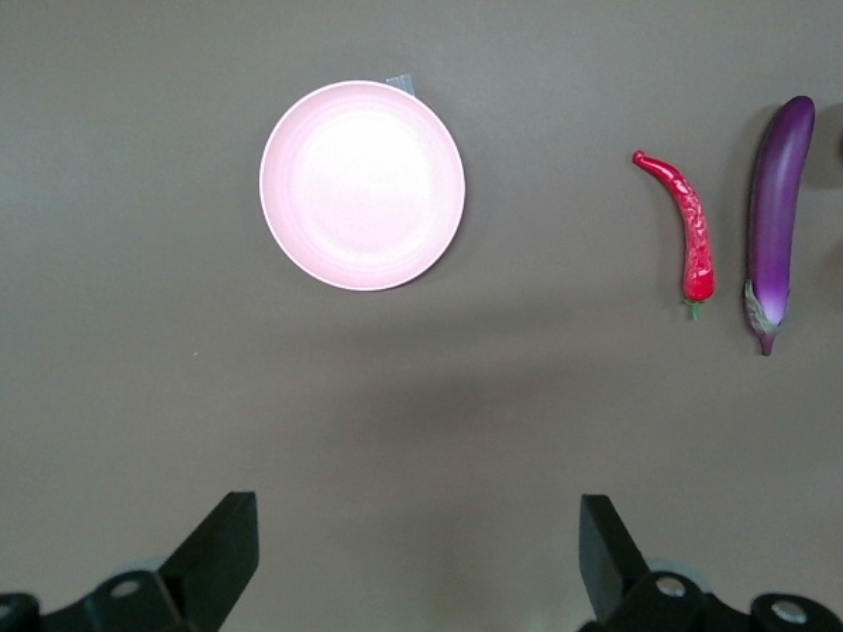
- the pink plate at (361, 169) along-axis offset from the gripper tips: 384 millimeters.
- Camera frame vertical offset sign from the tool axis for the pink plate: Up.
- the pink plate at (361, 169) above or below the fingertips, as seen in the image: Above.
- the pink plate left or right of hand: Left.
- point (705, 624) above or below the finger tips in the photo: Below.
